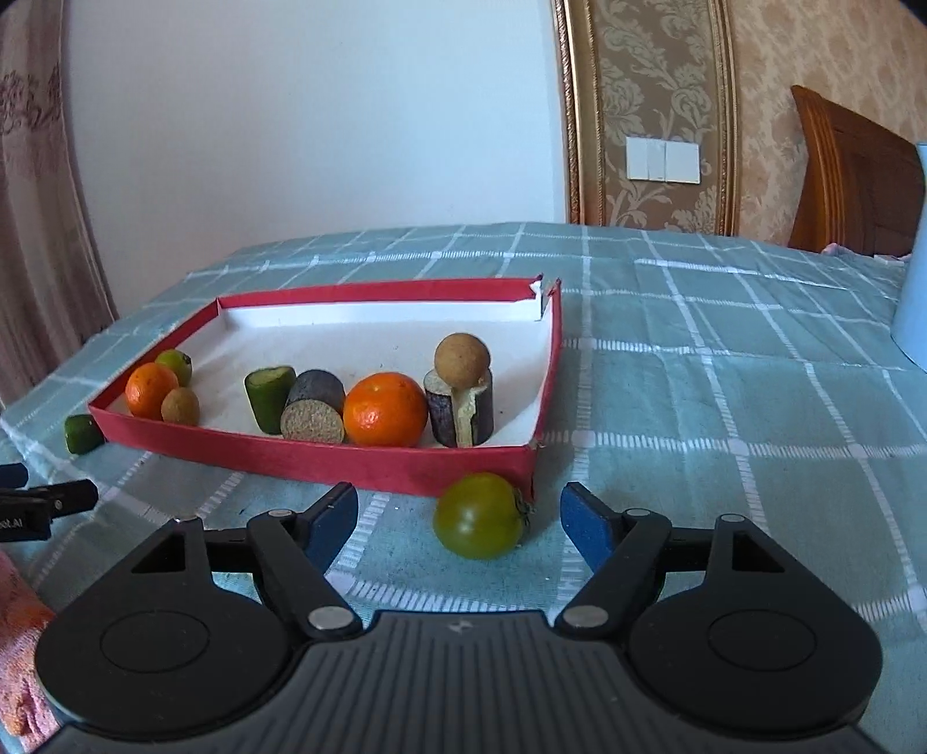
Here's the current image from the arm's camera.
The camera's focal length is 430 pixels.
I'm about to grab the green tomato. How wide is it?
35 mm
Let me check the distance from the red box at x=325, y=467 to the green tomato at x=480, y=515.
84 mm
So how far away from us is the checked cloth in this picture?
227 mm
